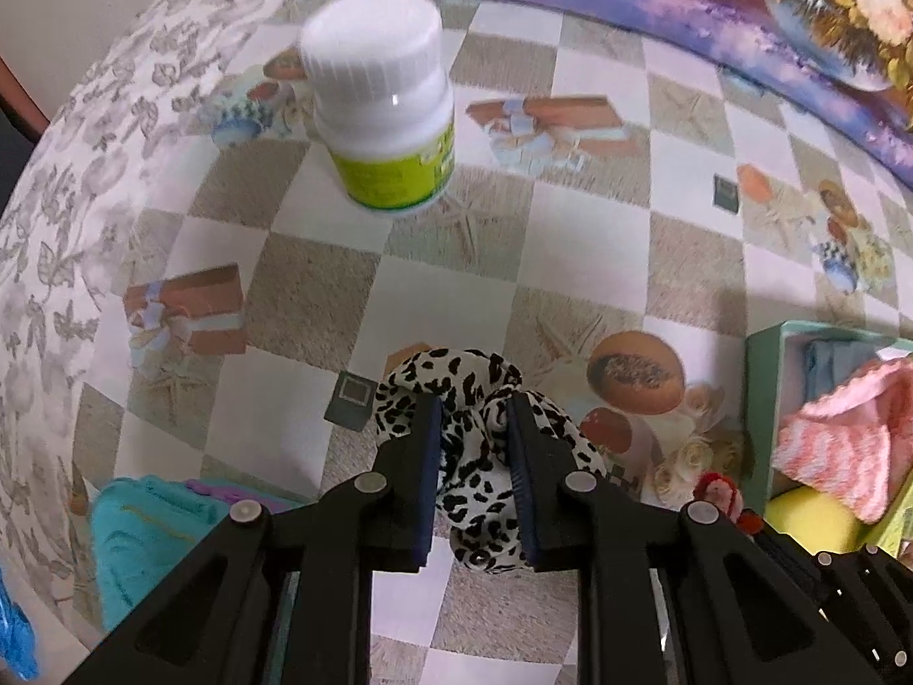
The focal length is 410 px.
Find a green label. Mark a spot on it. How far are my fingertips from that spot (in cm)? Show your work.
Where the fingertips would meet: at (468, 407), depth: about 13.1 cm
Green label: at (396, 175), depth: about 15.8 cm
Forward = object depth - fingertip depth = 15.8 - 13.1 = 2.7 cm
Right of the fingertips: about -2.9 cm
Down from the fingertips: about -8.6 cm
Distance = sqrt(forward^2 + right^2 + down^2) = sqrt(2.7^2 + (-2.9)^2 + (-8.6)^2) = 9.5 cm
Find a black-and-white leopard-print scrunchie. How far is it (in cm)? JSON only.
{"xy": [471, 377], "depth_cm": 12.7}
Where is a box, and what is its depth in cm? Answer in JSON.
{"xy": [761, 377], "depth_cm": 16.2}
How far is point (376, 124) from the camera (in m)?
0.131
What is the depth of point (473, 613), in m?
0.146
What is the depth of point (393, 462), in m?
0.090
